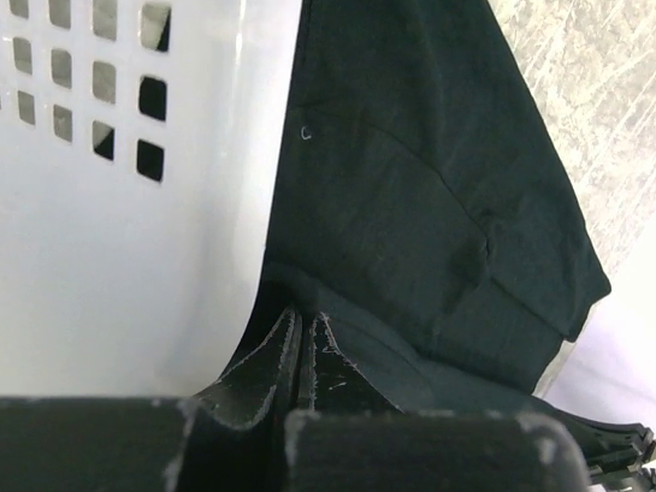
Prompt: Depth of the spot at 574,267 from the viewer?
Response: Close to 21.4 in.

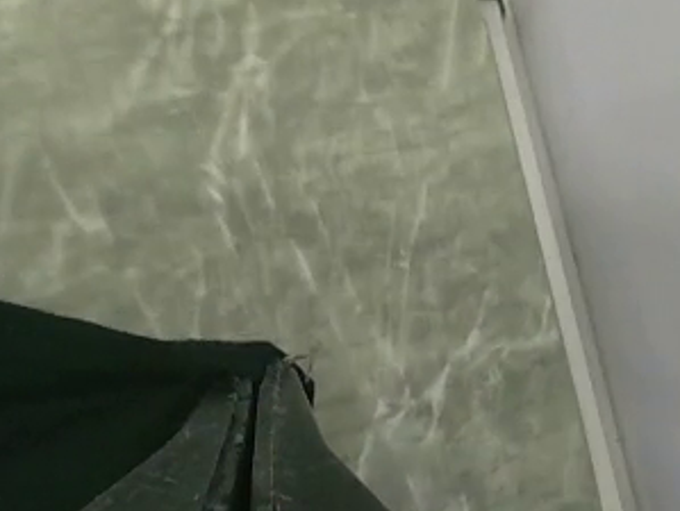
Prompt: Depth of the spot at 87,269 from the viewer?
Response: Close to 15.6 in.

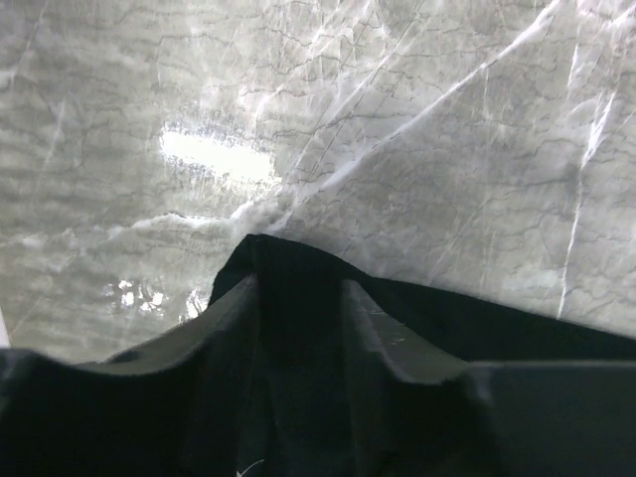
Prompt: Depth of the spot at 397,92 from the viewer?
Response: Close to 6.2 in.

